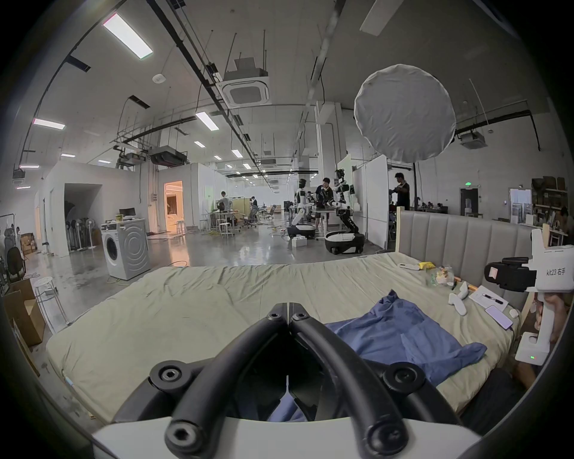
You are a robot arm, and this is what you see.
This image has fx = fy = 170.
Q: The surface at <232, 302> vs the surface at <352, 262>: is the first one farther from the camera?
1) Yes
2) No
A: 2
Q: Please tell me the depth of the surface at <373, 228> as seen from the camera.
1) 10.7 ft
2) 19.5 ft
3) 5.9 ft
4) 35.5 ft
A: 1
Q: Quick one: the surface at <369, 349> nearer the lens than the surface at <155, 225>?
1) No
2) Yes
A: 2
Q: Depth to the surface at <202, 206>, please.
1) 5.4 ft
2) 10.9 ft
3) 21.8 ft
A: 3
